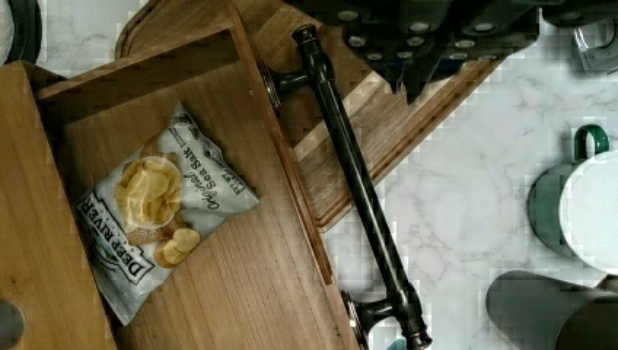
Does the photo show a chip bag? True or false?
True.
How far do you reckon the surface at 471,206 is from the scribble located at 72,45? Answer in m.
No scribble in this image.
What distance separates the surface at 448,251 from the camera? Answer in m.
0.490 m.
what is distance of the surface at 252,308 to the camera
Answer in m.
0.461 m.
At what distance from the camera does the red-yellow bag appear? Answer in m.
Not in the image.
